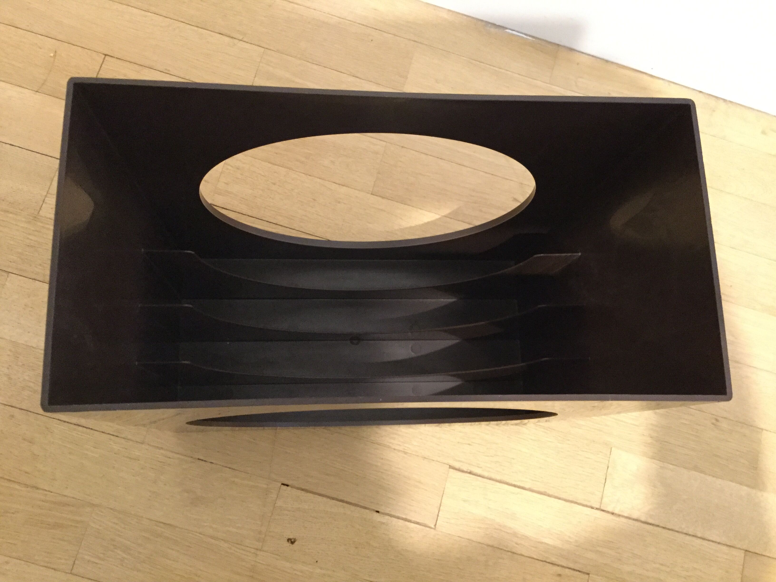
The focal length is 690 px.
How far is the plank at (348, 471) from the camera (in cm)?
69.8
